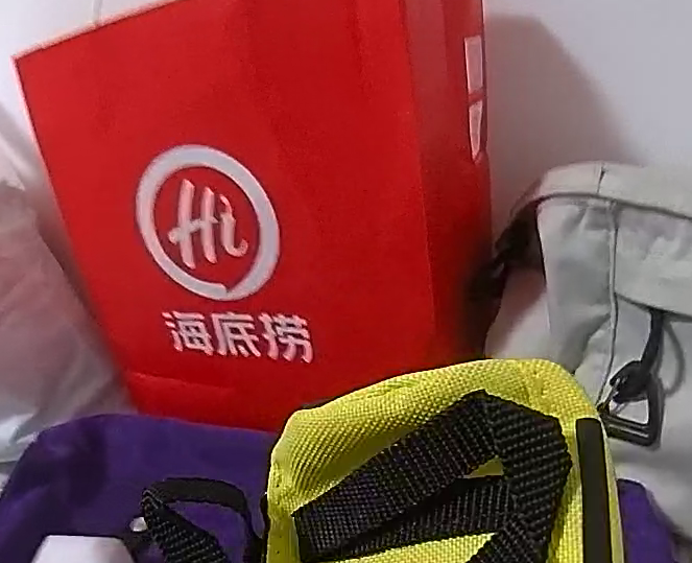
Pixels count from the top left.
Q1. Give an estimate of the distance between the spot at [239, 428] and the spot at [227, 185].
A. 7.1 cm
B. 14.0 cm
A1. B.

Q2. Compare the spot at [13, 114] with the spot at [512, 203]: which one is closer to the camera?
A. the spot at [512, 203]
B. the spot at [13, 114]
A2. A.

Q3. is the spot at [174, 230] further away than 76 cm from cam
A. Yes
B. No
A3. B.

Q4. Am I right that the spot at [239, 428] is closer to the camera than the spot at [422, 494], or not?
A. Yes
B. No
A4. B.

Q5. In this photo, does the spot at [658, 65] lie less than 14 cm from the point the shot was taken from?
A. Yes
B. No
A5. B.

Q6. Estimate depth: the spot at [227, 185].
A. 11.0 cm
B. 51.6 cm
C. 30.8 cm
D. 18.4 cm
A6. C.

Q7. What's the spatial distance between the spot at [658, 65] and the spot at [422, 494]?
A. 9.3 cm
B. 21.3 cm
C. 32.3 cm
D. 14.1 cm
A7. C.

